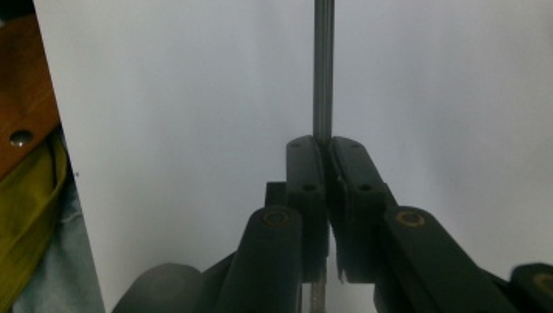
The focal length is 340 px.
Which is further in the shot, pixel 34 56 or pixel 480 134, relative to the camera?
pixel 34 56

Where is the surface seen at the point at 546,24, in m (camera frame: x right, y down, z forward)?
(0.144, -0.071, 0.169)

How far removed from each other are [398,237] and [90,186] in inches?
7.53

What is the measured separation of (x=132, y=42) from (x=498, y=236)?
232mm

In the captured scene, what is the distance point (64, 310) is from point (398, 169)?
26.1 centimetres

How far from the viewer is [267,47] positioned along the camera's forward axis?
0.190 m

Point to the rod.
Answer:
[322,51]

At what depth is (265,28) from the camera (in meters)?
0.190

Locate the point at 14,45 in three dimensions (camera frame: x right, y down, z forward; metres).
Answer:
(-0.262, -0.111, 0.342)

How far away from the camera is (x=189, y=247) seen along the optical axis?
19.6 centimetres

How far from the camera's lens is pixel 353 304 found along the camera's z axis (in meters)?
0.183

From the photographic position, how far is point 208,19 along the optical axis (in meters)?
0.195

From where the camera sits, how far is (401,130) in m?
0.180

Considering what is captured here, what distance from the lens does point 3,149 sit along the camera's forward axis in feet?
0.854

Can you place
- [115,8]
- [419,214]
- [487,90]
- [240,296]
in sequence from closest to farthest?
[240,296]
[419,214]
[487,90]
[115,8]

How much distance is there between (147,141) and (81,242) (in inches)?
5.41

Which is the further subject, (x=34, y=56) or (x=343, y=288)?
(x=34, y=56)

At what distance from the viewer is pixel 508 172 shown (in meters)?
0.172
